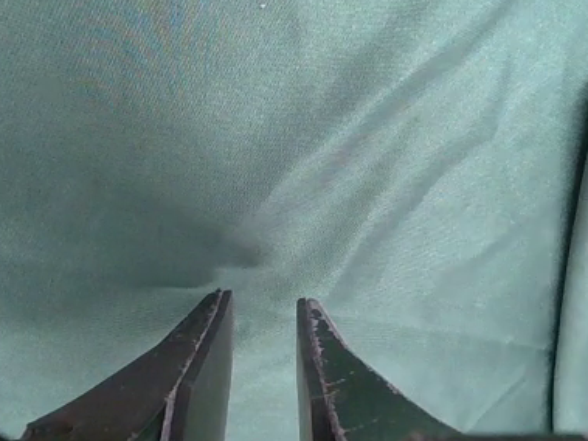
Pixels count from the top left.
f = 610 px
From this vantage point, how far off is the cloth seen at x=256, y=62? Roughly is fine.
13 cm
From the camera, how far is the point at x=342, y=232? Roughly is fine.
16 cm
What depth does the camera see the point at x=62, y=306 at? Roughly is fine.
15 cm
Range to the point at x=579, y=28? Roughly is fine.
15 cm
